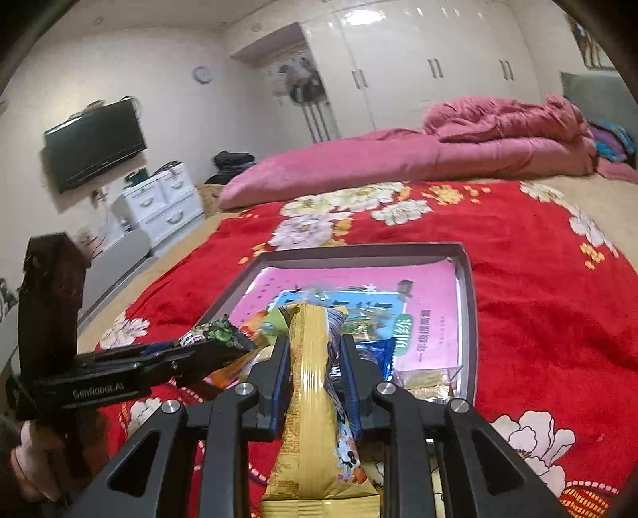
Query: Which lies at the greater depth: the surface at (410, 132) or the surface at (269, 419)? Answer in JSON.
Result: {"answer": "surface at (410, 132)"}
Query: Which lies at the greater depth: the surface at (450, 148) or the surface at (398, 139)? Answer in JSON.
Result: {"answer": "surface at (398, 139)"}
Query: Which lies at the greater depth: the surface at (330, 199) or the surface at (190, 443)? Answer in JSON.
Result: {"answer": "surface at (330, 199)"}
